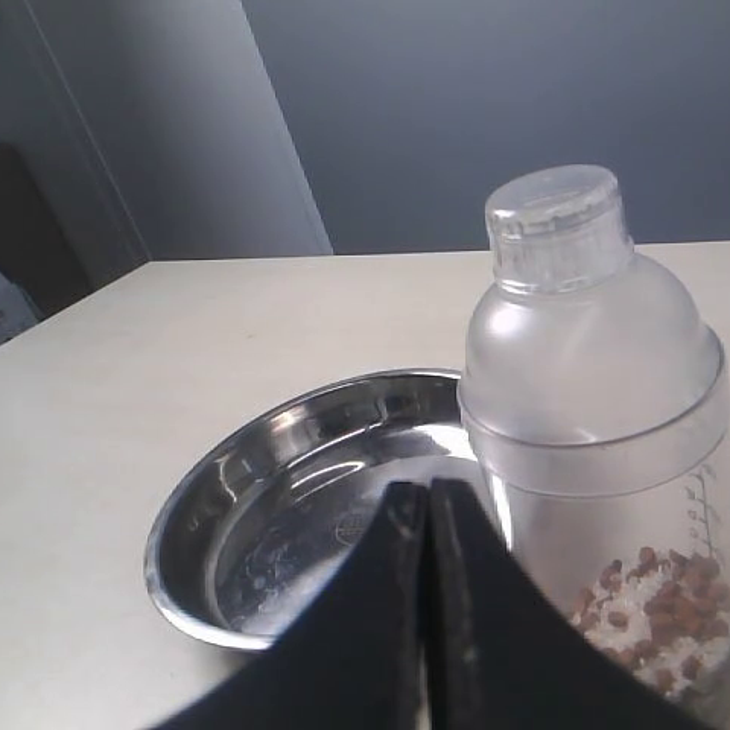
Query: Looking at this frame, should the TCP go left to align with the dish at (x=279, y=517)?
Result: yes
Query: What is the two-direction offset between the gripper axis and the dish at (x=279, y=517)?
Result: left: 7 centimetres; down: 14 centimetres
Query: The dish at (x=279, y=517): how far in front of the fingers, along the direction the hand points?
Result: 21 centimetres
